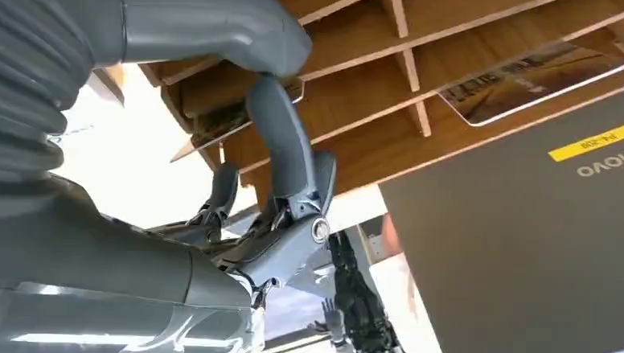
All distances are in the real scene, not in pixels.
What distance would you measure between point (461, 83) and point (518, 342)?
175mm

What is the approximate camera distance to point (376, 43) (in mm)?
142

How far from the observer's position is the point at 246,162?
164 millimetres

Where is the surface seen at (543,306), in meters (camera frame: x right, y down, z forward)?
(0.150, 0.085, 0.230)

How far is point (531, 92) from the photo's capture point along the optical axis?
0.429ft

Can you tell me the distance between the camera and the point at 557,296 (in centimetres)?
23.0

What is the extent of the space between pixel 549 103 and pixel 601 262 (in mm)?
141

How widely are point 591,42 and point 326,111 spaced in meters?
0.13

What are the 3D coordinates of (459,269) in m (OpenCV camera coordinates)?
(0.111, 0.070, 0.264)

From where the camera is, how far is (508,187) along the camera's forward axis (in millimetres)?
288

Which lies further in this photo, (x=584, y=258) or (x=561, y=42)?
(x=584, y=258)

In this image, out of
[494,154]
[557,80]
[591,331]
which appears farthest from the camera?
[494,154]

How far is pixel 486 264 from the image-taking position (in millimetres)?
259

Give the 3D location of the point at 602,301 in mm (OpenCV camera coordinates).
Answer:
(180, 77, 220)

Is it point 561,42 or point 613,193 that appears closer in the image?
point 561,42

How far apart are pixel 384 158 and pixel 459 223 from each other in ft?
0.47

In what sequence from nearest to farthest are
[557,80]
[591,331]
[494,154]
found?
[557,80] < [591,331] < [494,154]

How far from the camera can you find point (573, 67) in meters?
0.13

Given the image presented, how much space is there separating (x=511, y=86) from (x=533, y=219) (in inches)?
6.64

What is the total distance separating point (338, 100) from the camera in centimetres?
16.5

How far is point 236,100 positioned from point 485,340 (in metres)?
0.22

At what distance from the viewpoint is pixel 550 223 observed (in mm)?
259

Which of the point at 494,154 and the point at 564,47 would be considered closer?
the point at 564,47
